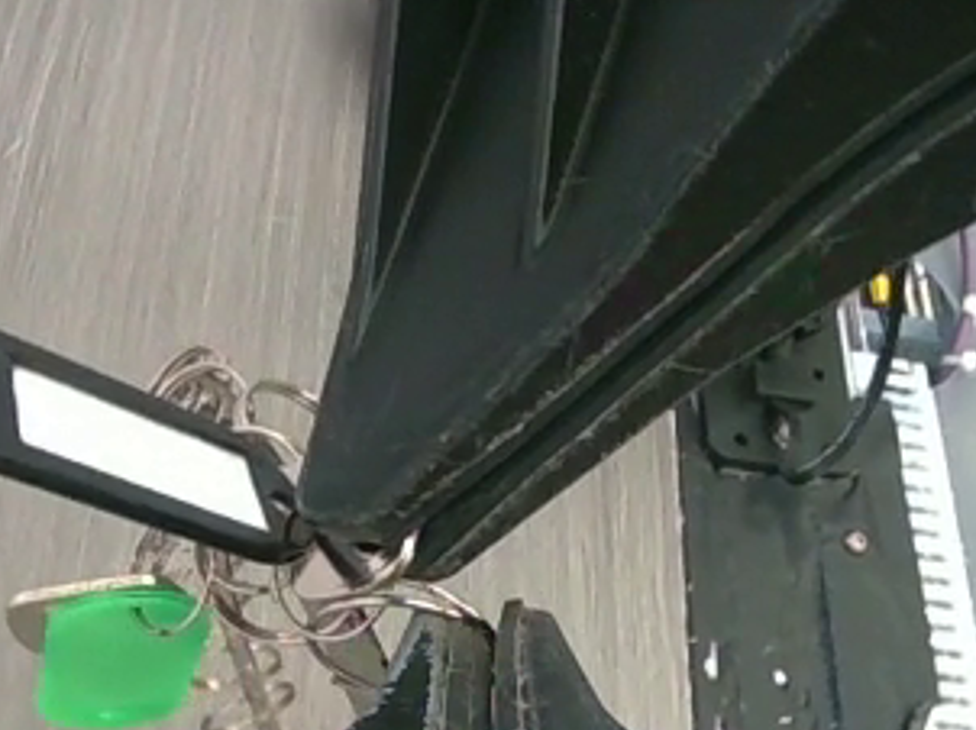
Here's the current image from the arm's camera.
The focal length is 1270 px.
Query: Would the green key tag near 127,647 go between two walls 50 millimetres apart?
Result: Yes.
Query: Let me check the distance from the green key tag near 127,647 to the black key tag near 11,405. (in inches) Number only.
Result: 2.2
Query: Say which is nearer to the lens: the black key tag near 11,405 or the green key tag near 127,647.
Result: black key tag
